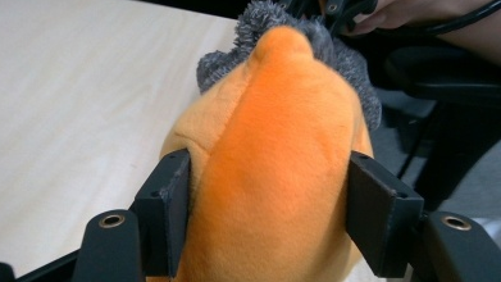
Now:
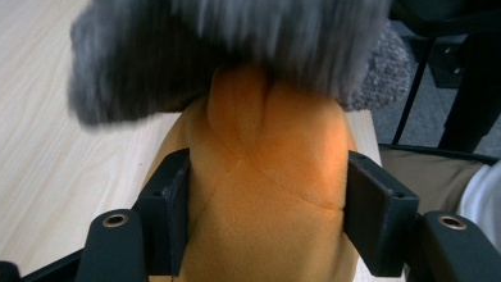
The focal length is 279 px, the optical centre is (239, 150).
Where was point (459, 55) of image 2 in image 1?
[420, 127]
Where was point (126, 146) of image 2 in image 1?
[120, 145]
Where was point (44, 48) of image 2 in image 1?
[46, 35]
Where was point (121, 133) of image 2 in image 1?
[117, 132]
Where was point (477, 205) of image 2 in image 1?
hidden
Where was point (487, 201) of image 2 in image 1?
hidden
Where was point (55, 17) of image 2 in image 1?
[64, 10]
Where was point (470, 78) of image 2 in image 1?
[441, 144]
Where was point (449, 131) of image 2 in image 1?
[417, 189]
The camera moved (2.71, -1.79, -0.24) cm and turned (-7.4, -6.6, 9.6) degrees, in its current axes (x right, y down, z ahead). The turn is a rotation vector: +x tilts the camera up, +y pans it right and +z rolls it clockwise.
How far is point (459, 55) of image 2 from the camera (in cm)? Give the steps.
In image 1: (420, 127)
Lens distortion: small
With the camera's turn undone = (420, 127) rotated by (7.4, 6.6, -9.6) degrees = (465, 50)
Disparity in x = 465 − 459 = 6 px, too small to triangulate
Depth by eye ≈ 121.9 cm
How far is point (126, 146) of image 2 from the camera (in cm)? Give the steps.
In image 1: (120, 145)
Lens distortion: small
With the camera's turn undone = (120, 145) rotated by (7.4, 6.6, -9.6) degrees = (154, 126)
Disparity in x = 154 − 126 = 28 px
Pixels from centre = 154 − 239 = -85 px
Depth = (focal length × move right − pixels from centre × move ahead) ÷ disparity = (279 × 2.71 − (-85) × (-0.24)) ÷ 28 = (756.09 − 20.4) ÷ 28 = 735.69 ÷ 28 = 26.3 cm
